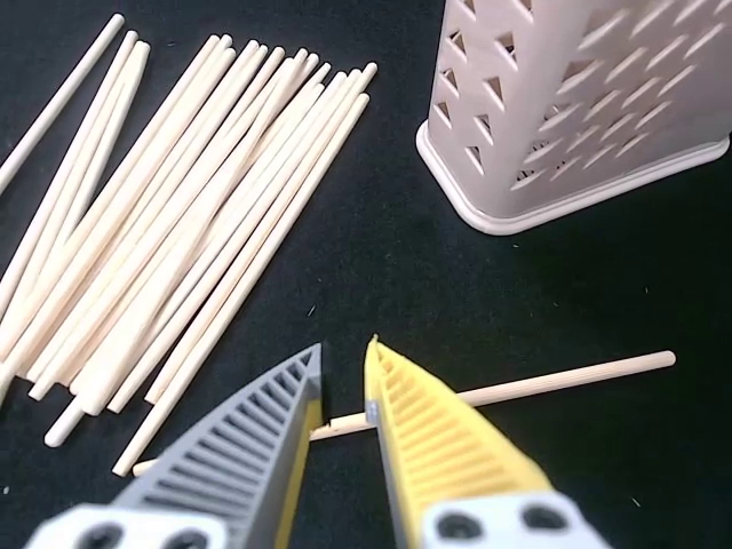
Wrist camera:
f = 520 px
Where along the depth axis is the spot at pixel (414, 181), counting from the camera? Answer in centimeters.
The spot at pixel (414, 181) sits about 23.3 cm away.
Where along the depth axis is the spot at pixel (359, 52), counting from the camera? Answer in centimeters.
The spot at pixel (359, 52) sits about 27.6 cm away.
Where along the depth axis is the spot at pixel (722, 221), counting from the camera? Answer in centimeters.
The spot at pixel (722, 221) sits about 22.5 cm away.
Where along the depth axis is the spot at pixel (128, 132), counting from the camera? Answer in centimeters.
The spot at pixel (128, 132) sits about 24.6 cm away.
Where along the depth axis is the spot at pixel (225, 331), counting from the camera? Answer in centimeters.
The spot at pixel (225, 331) sits about 19.7 cm away.
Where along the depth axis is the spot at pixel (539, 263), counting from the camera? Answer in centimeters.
The spot at pixel (539, 263) sits about 21.3 cm away.
